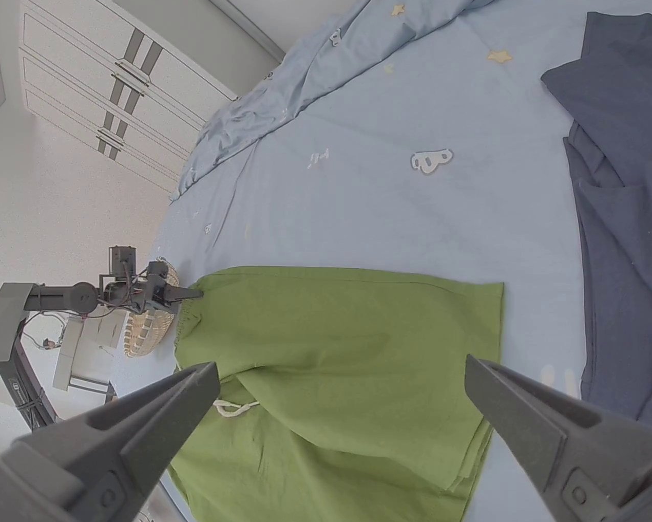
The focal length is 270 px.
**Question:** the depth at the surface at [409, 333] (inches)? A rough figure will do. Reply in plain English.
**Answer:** Relative to the camera, the surface at [409, 333] sits at a depth of 9 in.

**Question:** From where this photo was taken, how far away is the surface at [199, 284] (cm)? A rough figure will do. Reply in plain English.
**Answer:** The surface at [199, 284] appears at a camera distance of 50 cm.

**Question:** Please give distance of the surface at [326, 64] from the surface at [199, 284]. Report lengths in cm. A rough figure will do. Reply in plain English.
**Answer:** From the surface at [326, 64] to the surface at [199, 284] it is 56 cm.

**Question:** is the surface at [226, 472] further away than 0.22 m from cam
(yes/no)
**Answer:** Yes.

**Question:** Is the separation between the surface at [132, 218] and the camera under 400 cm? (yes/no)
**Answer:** Yes.

